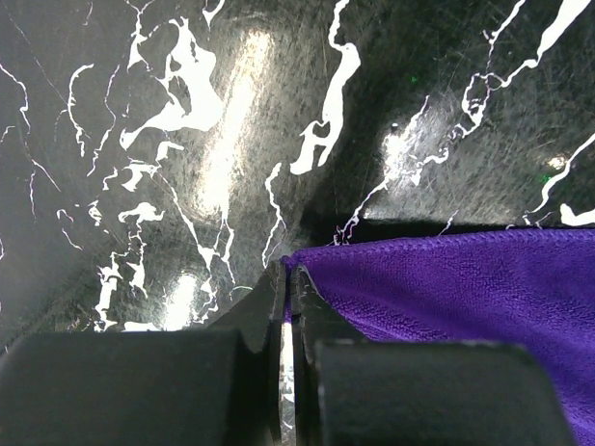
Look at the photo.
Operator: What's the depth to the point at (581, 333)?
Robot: 6.1 inches
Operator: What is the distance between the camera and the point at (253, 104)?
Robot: 5.7 inches
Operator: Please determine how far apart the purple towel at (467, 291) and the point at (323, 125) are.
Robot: 3.5 inches
